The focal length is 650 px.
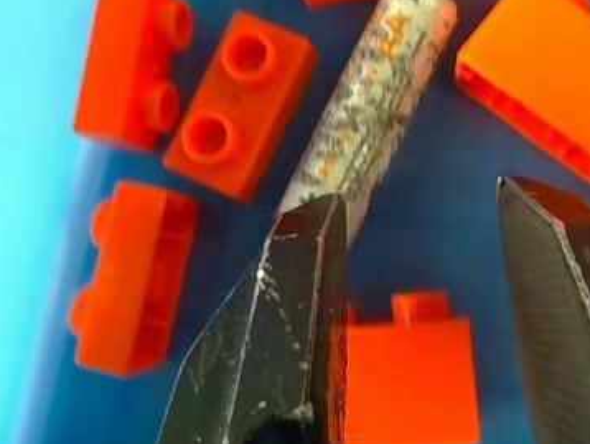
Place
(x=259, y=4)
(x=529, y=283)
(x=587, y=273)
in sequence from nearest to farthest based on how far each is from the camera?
(x=587, y=273)
(x=529, y=283)
(x=259, y=4)

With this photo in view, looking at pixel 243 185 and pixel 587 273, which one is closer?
pixel 587 273

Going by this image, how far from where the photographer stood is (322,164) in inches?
4.29

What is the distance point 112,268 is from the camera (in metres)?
0.11

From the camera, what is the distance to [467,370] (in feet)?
0.28

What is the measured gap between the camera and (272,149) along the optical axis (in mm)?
116

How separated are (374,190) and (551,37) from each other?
39 millimetres

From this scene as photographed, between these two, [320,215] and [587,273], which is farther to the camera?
[320,215]

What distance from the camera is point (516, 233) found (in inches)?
4.15

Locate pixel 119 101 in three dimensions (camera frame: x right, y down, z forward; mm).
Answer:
(-28, -20, 109)

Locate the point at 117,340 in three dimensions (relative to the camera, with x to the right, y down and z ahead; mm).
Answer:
(-27, 18, 106)

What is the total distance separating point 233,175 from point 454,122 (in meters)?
0.04

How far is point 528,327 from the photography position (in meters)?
0.10

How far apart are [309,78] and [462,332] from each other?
0.06 meters

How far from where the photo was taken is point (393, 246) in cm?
11.1

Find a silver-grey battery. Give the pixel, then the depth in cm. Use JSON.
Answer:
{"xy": [373, 94], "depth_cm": 10.6}

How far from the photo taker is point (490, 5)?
11.2 cm
